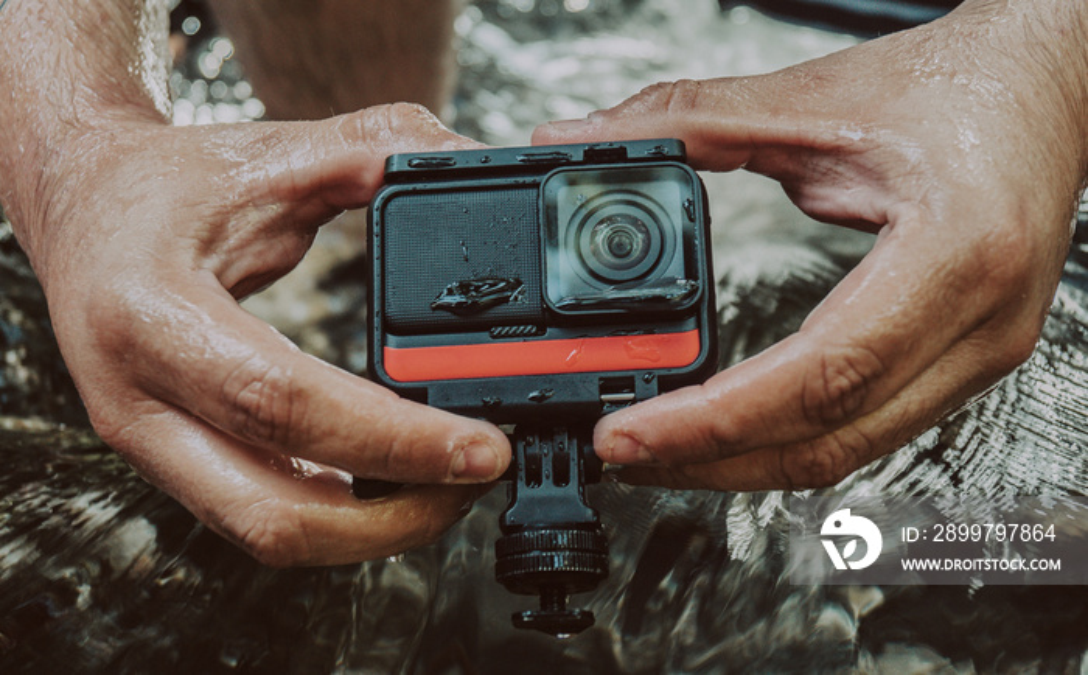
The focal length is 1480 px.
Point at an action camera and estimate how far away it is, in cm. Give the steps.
Pixel: (541, 318)
Endpoints: (537, 150), (550, 630)
Size in the image = √((550 - 537)² + (630 - 150)²) = 480 px
Physical size ≈ 10.8 cm
Depth = focal length · physical size / size in the image = 1480 · 10.8 / 480 = 33.3 cm
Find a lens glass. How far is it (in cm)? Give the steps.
Pixel: (616, 237)
Endpoints: (546, 299), (689, 170)
Size in the image = √((689 - 546)² + (299 - 170)²) = 193 px
Physical size ≈ 4.3 cm
Depth = focal length · physical size / size in the image = 1480 · 4.3 / 193 = 33.0 cm
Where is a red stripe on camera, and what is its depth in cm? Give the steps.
Pixel: (544, 358)
Endpoints: (386, 364), (700, 349)
Size in the image = √((700 - 386)² + (364 - 349)²) = 314 px
Physical size ≈ 7.0 cm
Depth = focal length · physical size / size in the image = 1480 · 7.0 / 314 = 33.0 cm
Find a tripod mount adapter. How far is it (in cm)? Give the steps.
Pixel: (552, 528)
Endpoints: (550, 633), (552, 428)
Size in the image = √((552 - 550)² + (633 - 428)²) = 205 px
Physical size ≈ 4.5 cm
Depth = focal length · physical size / size in the image = 1480 · 4.5 / 205 = 32.5 cm
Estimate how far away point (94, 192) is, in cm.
35.2
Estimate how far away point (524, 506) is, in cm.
32.9
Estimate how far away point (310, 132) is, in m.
0.352
